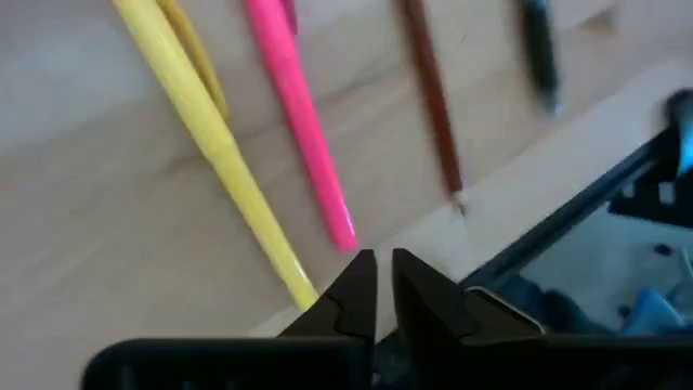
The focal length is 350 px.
[request] From where the camera sits, does the bright pink marker at (300, 125) lie nearer than the dark pen at (539, 49)? (yes/no)
[reply] yes
[request] Where along the depth axis is the thin brown pencil at (433, 103), counting from the camera?
[reply] 152mm
[request] Quick one: depth of the long yellow marker at (211, 141)?
[reply] 115mm
[request] Tell me the distance from the camera to the spot at pixel (642, 165).
[reply] 223mm
